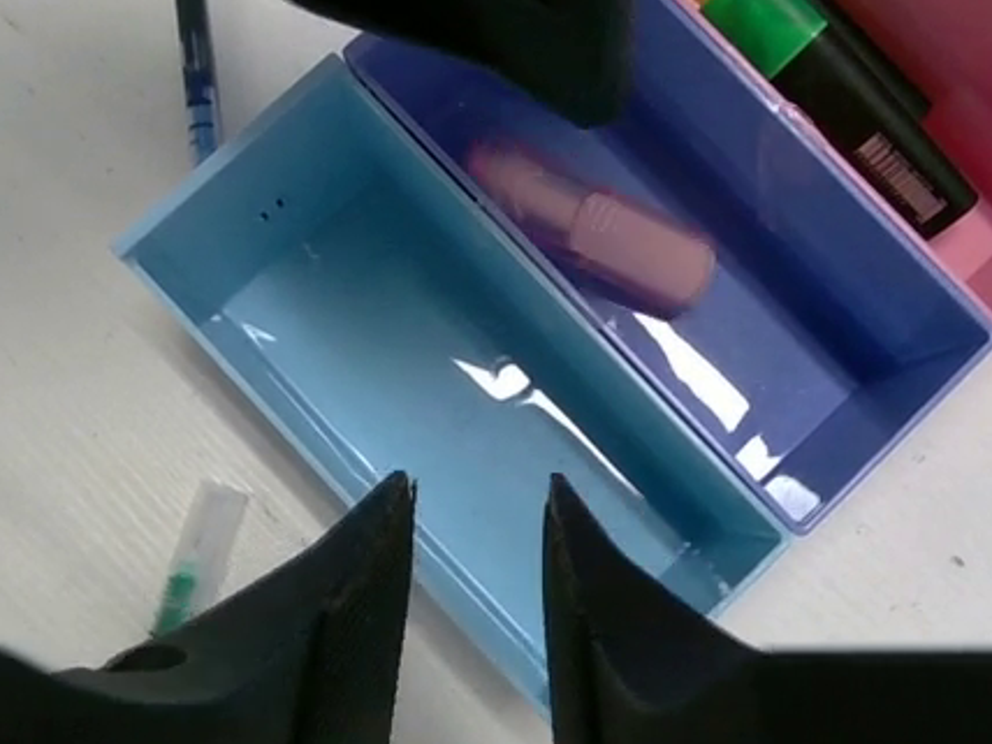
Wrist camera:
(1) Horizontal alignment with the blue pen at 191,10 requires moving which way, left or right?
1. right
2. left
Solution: 2
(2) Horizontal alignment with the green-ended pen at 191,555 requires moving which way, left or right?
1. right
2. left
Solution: 2
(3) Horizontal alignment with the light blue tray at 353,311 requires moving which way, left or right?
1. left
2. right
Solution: 1
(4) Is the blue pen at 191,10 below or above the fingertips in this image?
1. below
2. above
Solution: 2
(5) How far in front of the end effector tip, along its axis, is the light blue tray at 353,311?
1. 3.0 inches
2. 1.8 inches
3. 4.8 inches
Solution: 3
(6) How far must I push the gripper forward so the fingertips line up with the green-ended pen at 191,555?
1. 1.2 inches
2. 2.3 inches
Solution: 2
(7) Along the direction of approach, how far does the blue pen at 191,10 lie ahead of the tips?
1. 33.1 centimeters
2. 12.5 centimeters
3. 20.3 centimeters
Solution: 3
